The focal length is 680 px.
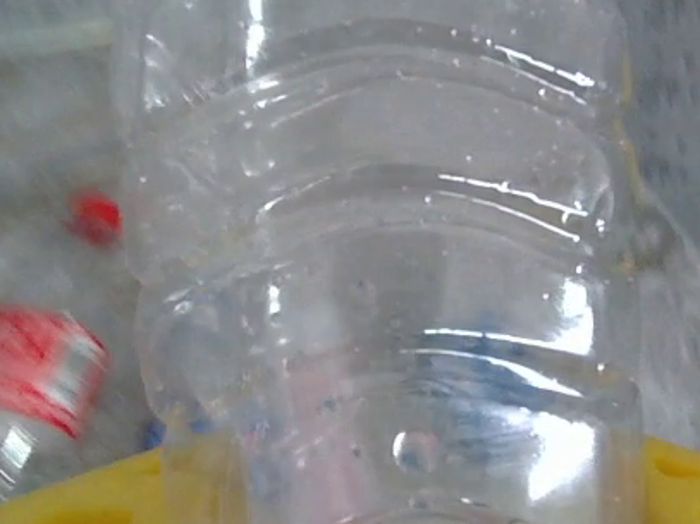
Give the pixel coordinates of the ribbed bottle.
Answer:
(377, 201)

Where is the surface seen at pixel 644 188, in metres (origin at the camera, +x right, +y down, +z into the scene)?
(0.289, -0.072, 0.638)

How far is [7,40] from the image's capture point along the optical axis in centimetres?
46.7

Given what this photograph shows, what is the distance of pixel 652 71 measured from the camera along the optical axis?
0.67 meters

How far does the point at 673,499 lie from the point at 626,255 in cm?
54.5

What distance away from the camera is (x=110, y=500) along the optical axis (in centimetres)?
7.6

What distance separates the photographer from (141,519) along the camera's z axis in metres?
0.07

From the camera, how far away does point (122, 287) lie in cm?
41.2

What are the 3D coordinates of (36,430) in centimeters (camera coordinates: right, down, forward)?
(-13.6, 7.3, 31.1)

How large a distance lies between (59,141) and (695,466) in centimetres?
44.3

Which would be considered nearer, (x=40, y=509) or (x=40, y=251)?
(x=40, y=509)

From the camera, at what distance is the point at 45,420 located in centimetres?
31.2

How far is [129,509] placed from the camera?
0.243 ft

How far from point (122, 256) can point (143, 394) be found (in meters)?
0.09

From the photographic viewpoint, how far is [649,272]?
1.895 ft

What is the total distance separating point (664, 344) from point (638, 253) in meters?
0.09
